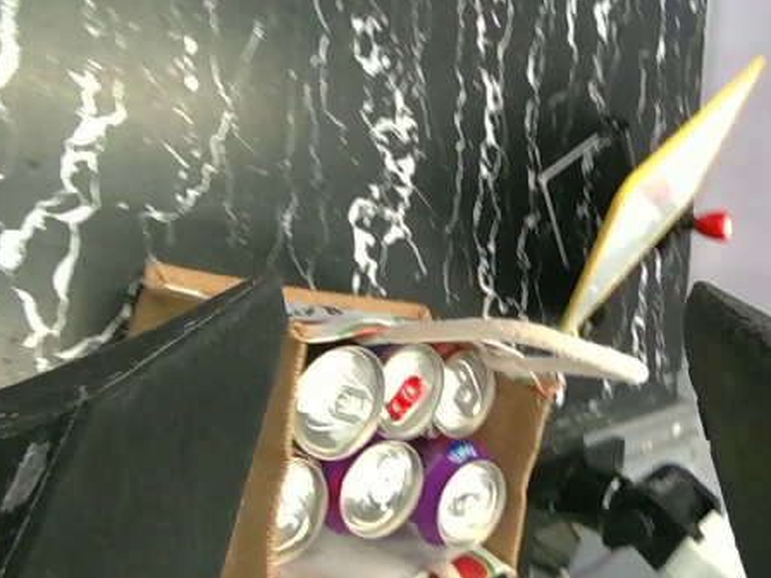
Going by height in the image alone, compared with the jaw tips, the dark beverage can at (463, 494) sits lower.
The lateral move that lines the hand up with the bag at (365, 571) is 0.070 meters to the left.
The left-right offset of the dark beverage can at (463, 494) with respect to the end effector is 0.014 meters to the left.
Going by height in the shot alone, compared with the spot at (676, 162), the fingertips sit lower.
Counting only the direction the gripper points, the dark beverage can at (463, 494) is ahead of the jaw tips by 0.043 meters.
